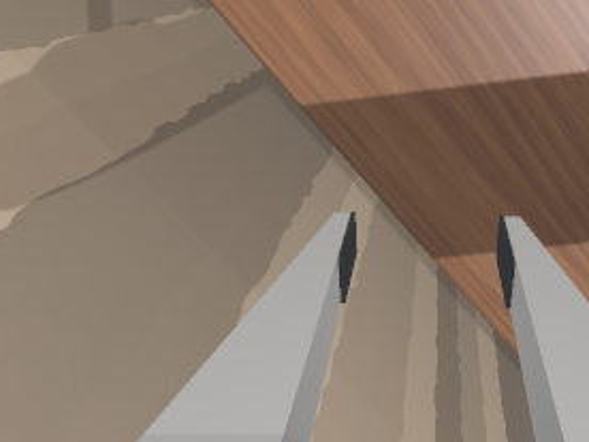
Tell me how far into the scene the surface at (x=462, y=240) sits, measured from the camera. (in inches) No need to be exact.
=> roughly 10 inches
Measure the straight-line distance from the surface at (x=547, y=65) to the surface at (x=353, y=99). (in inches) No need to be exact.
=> roughly 4 inches
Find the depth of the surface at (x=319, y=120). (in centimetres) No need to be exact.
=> roughly 24 centimetres
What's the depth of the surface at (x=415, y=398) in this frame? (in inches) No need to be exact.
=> roughly 29 inches
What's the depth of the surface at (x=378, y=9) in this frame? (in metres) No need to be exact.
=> roughly 0.20 metres
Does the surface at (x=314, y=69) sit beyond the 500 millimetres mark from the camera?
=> no
